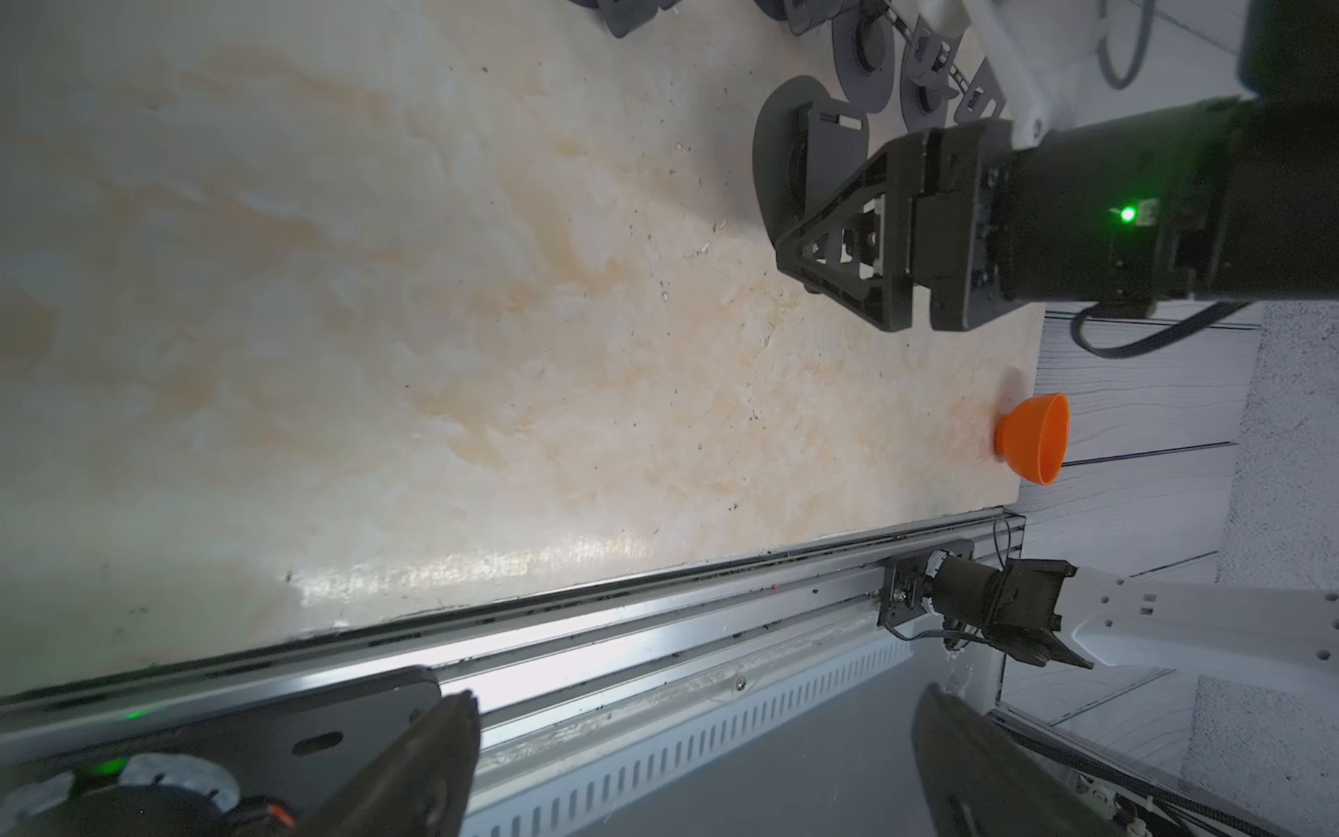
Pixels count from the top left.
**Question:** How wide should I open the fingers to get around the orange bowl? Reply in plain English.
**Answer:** The orange bowl is approximately 3.5 in in width.

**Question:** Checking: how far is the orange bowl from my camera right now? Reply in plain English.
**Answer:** From the lens, the orange bowl is about 22.8 in away.

